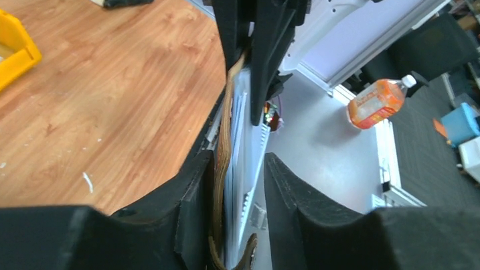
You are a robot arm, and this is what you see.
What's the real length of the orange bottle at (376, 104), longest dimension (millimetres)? 205
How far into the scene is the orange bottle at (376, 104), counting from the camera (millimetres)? 815
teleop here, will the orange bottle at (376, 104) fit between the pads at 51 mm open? No.
